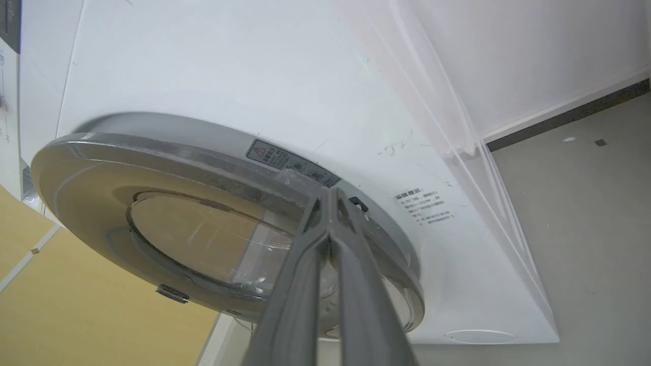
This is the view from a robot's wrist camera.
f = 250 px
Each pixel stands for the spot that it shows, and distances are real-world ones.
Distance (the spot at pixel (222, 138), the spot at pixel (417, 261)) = 0.220 m.
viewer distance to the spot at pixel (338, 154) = 0.173 m.
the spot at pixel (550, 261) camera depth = 0.495 m.
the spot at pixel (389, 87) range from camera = 0.133 m.
